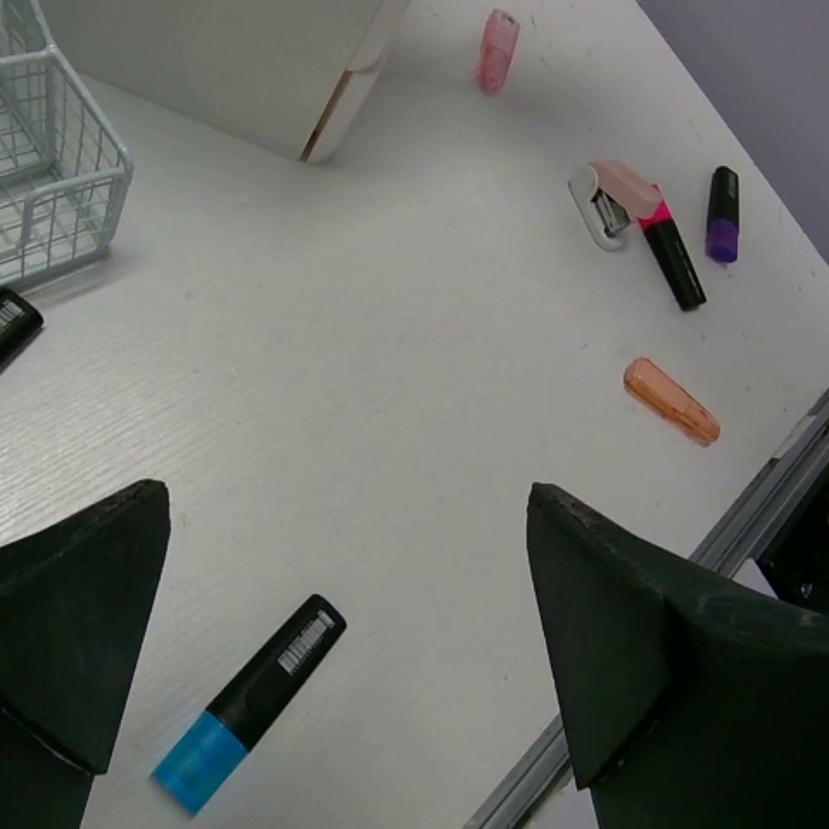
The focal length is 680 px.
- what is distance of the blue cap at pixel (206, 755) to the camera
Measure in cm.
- 28.4 centimetres.
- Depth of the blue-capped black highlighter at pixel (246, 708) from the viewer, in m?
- 0.297 metres.
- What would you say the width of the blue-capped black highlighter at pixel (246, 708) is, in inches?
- 1.0 inches.
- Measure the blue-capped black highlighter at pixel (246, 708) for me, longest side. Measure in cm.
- 10.4 centimetres.
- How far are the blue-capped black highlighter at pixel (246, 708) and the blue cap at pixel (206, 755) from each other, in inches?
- 1.0 inches.
